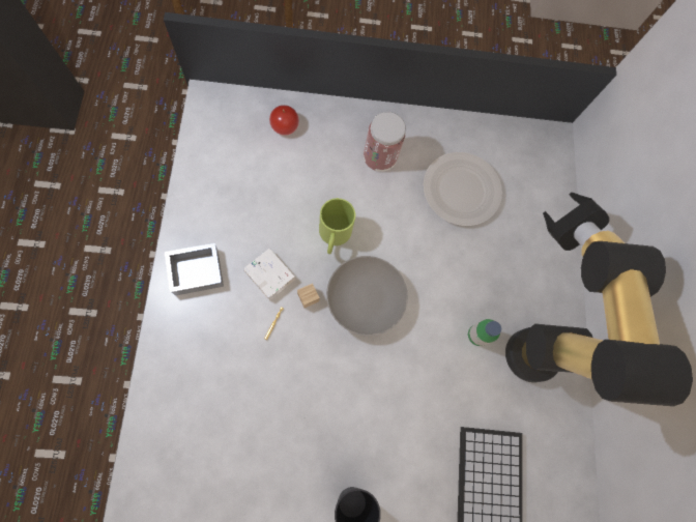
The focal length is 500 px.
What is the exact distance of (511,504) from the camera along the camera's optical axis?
98.7 cm

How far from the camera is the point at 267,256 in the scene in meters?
1.083

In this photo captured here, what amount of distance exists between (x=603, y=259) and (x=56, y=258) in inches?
65.13

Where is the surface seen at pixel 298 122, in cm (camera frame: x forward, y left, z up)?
(117.9, 11.7, 32.8)

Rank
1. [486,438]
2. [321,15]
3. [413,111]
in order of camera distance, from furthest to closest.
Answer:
[321,15] > [413,111] > [486,438]

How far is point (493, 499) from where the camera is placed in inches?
38.84

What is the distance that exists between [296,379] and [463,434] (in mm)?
363

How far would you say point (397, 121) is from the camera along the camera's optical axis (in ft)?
3.545

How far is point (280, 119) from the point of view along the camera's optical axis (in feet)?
3.760

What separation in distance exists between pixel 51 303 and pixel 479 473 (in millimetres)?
1426

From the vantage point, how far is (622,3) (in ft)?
6.683

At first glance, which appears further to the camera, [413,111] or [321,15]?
[321,15]

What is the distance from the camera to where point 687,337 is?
0.814m

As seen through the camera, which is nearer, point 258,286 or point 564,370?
point 564,370

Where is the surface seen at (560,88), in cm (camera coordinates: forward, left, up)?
(115.1, -49.7, 40.3)

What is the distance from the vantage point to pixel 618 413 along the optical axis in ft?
3.202

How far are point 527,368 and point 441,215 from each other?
0.386 meters
